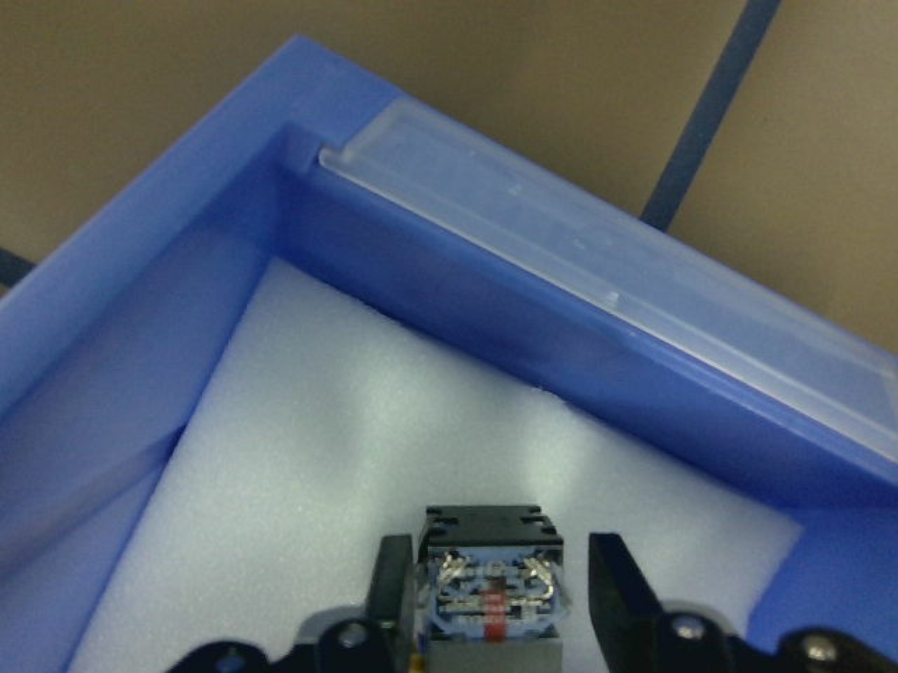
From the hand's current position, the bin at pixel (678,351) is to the right.
